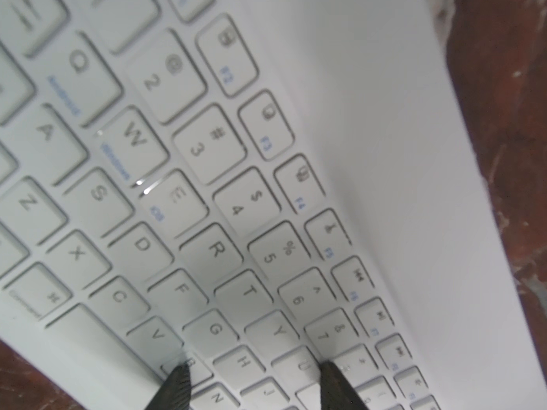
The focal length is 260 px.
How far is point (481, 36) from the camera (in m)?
0.063
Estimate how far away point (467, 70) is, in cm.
6.6
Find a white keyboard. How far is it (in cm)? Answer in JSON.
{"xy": [97, 157], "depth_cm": 6.7}
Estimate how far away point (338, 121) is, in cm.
6.6
